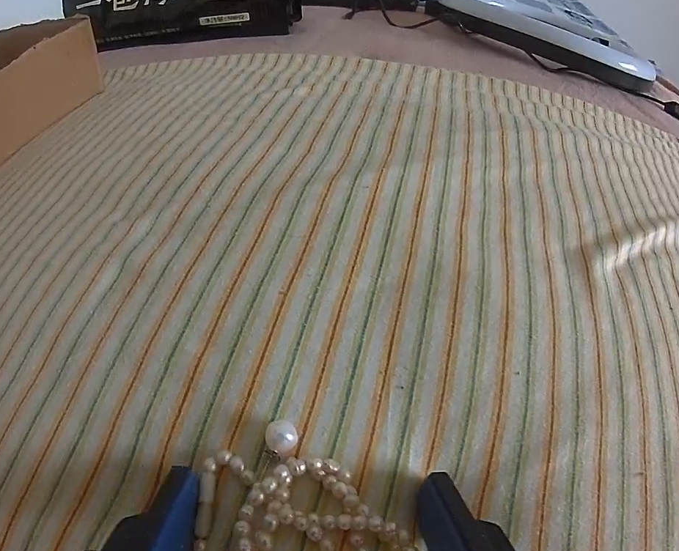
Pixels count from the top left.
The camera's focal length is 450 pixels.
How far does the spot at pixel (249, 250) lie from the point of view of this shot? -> 167 mm
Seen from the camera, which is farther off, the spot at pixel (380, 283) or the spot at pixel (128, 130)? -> the spot at pixel (128, 130)
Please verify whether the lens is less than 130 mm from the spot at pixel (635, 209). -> no
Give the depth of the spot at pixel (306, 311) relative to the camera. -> 149 mm
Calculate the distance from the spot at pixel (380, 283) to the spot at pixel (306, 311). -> 29 mm
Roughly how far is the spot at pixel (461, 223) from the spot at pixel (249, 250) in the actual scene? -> 86 mm
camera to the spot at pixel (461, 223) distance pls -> 183 mm
